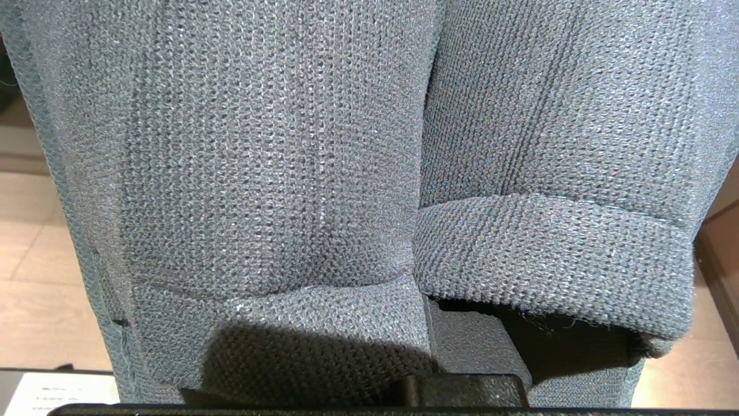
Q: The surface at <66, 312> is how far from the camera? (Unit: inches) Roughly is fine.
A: 27 inches.
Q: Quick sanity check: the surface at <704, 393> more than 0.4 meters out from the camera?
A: Yep.
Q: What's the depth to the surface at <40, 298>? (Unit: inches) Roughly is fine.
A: 28 inches.
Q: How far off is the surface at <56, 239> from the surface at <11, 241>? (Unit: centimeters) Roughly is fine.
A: 8 centimeters.
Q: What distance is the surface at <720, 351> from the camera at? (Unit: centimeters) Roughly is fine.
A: 74 centimeters.
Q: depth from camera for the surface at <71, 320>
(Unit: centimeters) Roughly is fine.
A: 69 centimeters.
